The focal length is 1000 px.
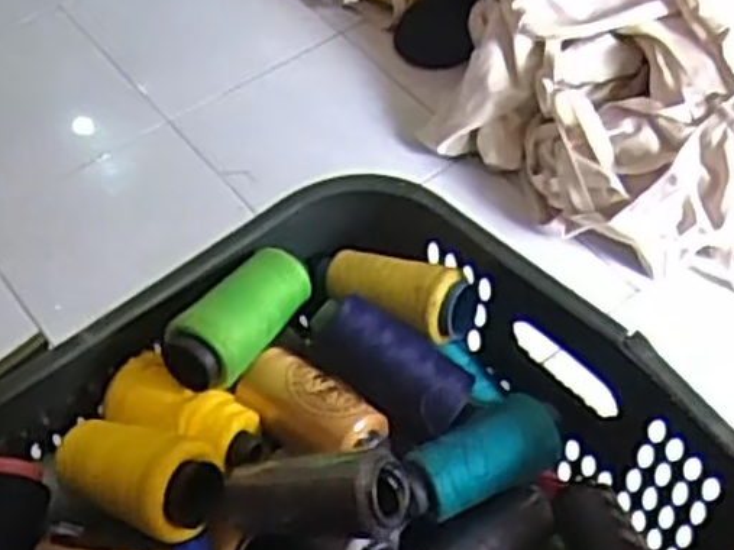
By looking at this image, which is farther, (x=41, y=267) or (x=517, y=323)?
(x=41, y=267)

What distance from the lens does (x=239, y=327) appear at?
0.636m

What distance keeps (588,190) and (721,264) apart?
0.867ft

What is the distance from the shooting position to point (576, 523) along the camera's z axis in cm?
68.7

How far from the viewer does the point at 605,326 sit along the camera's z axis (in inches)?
24.81

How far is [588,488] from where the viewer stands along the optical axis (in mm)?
676

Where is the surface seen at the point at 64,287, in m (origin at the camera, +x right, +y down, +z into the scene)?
(-0.497, 0.020, 1.662)

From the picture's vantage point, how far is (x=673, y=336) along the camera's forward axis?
1684 millimetres

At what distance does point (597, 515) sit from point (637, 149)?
0.956 meters

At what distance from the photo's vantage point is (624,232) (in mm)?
1564

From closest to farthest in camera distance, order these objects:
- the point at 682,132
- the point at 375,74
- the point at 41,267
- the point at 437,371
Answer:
1. the point at 437,371
2. the point at 682,132
3. the point at 41,267
4. the point at 375,74

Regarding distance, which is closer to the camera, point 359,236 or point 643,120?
point 359,236

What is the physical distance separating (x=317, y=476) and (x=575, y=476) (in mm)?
221

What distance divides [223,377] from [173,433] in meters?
0.047

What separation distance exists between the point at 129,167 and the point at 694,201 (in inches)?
35.94

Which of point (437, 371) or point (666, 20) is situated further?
point (666, 20)

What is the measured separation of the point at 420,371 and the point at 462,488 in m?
0.080

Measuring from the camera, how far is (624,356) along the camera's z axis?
61.9cm

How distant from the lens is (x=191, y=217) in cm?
175.0

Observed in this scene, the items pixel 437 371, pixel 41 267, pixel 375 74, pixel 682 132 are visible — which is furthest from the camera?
pixel 375 74

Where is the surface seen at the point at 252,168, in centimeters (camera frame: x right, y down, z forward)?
(-20.5, -19.1, 179.9)

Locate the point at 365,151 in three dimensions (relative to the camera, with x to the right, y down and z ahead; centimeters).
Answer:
(-0.3, -22.4, 181.1)

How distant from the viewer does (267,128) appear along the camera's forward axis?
1.832m
